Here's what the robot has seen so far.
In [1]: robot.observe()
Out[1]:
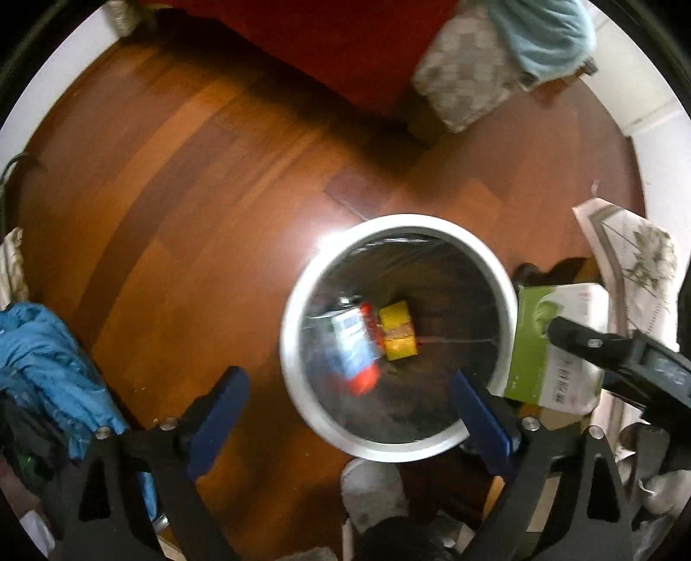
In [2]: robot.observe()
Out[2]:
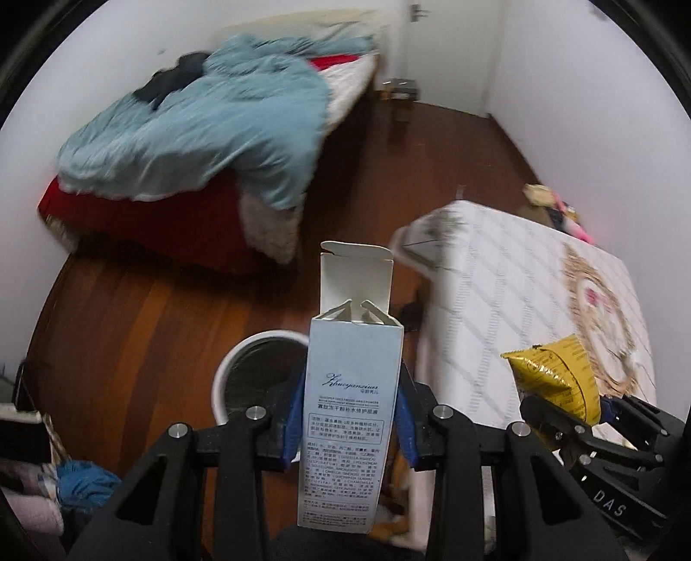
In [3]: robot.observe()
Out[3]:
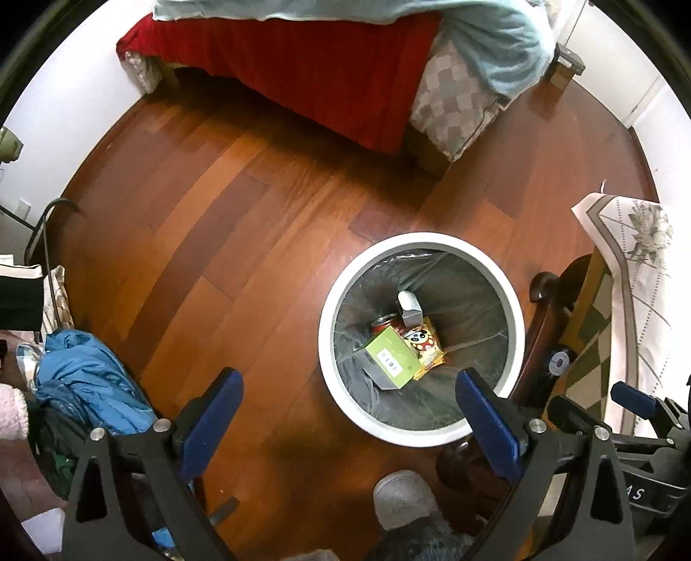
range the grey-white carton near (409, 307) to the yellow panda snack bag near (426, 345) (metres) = 0.082
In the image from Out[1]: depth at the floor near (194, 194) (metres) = 0.462
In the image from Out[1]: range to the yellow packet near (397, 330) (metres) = 0.452
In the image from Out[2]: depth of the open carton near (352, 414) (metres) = 0.076
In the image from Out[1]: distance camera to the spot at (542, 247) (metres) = 0.584
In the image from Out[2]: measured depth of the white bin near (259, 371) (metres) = 0.540
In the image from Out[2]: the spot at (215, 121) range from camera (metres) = 0.429
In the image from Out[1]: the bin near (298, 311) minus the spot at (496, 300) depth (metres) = -0.036
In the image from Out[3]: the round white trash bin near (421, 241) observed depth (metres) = 0.296
